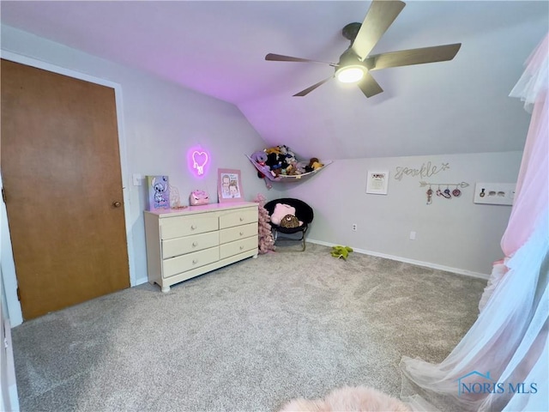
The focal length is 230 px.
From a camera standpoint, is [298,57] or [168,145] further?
[168,145]

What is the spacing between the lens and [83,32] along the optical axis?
1790mm

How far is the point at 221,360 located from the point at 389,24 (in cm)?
226

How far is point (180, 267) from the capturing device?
249 cm

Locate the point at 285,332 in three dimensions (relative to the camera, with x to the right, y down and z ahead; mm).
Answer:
(85, 999, 1792)

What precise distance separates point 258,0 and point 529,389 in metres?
2.31

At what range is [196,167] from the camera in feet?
10.0

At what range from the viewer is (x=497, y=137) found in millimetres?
2477

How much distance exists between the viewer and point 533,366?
91cm

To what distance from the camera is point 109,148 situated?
2.28 m

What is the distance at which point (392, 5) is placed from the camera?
1077mm

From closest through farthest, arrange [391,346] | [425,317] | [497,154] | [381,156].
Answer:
[391,346]
[425,317]
[497,154]
[381,156]

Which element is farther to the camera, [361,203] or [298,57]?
[361,203]

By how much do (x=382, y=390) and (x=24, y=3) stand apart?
331 cm

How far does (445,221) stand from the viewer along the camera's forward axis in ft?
9.77

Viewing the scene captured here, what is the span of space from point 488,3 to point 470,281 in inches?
106

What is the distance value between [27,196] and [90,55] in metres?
1.39

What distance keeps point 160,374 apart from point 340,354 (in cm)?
117

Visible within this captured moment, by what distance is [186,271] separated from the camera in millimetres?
2553

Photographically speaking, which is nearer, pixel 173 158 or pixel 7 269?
pixel 7 269

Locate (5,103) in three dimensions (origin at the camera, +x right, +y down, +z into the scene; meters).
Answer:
(-2.08, -0.79, 1.75)

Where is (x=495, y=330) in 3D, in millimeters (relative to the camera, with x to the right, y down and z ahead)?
(1059, 598, 1088)

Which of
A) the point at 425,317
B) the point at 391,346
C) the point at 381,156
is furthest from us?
the point at 381,156
